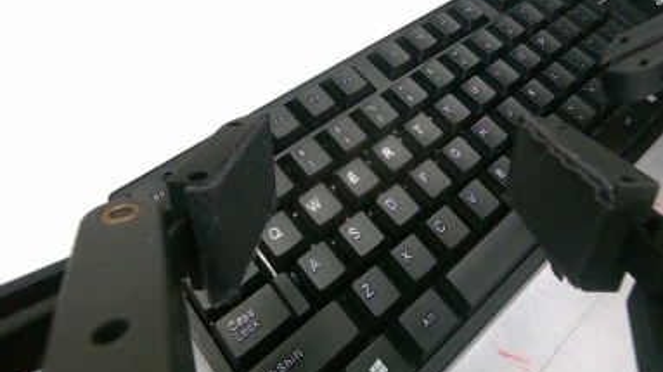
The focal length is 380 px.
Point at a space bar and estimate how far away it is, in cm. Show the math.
Position in the image: (478, 274)
Opposite edges: (474, 249), (505, 280)
Size in the image = √((505 − 474)² + (280 − 249)²) = 44 px
Actual size ≈ 1.6 cm
Distance = focal length × actual size / size in the image = 380 × 1.6 / 44 = 13.8 cm
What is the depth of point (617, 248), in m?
0.079
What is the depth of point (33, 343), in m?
0.061
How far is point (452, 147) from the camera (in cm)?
16.3
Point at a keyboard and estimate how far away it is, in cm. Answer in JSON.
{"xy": [399, 256], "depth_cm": 14.0}
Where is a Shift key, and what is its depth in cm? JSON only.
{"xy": [303, 357], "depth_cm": 12.2}
